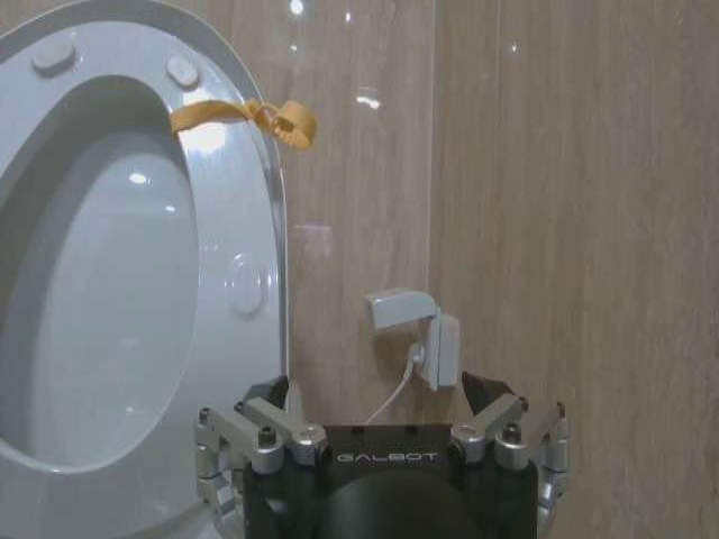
Q: Looking at this photo, what's the depth of the point at (618,25) (mm)?
A: 345 millimetres
Q: Tell me: the point at (102,89) or the point at (353,194), which is nearer the camera?
A: the point at (102,89)
Q: How far from the camera would you say the point at (14,340) is (mm)?
A: 346 millimetres
Q: Which is closer to the camera if you compare the point at (610,392) and the point at (492,71)?
A: the point at (610,392)
Q: Quick one: depth of the point at (92,61) (mm)?
A: 388 millimetres
Q: I need the actual distance from the point at (492,71) to the point at (14,340), not the on-screen one. (in mm)
A: 652 millimetres
Q: How much is the distance from the point at (610,392) to the point at (353,194) (mm)?
A: 471 millimetres
